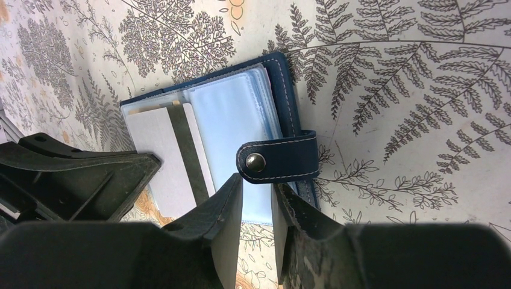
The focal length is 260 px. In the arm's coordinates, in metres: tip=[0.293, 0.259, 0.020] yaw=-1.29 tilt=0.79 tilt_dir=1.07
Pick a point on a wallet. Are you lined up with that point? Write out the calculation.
Wallet: at (249, 126)
Where the gripper would land if lowered vertically: (271, 169)
Error right in the picture ~ -0.008 m
Error up in the picture ~ 0.029 m
Picture right, in the arm's axes = (cos(yaw), sin(yaw)) = (cos(-1.29), sin(-1.29)) = (0.277, -0.961)
Picture up, in the arm's axes = (-sin(yaw), cos(yaw)) = (0.961, 0.277)
Move = error right * picture right + error up * picture up = -0.008 * (0.277, -0.961) + 0.029 * (0.961, 0.277) = (0.026, 0.016) m
New position = tip + move = (0.293, 0.259) + (0.026, 0.016) = (0.319, 0.275) m
Distance to move = sqrt(0.026**2 + 0.016**2) = 0.031 m
Lined up (within 0.02 m)? 0.031 >= 0.02, so no
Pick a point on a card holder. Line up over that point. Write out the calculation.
Card holder: at (288, 153)
Where the gripper would land if lowered vertically: (271, 169)
Error right in the picture ~ 0.024 m
Error up in the picture ~ 0.024 m
Picture right, in the arm's axes = (cos(yaw), sin(yaw)) = (cos(-1.29), sin(-1.29)) = (0.277, -0.961)
Picture up, in the arm's axes = (-sin(yaw), cos(yaw)) = (0.961, 0.277)
Move = error right * picture right + error up * picture up = 0.024 * (0.277, -0.961) + 0.024 * (0.961, 0.277) = (0.030, -0.016) m
New position = tip + move = (0.293, 0.259) + (0.030, -0.016) = (0.323, 0.243) m
Distance to move = sqrt(0.030**2 + (-0.016)**2) = 0.034 m
Lined up to begin with (within 0.02 m)? 0.034 >= 0.02, so no
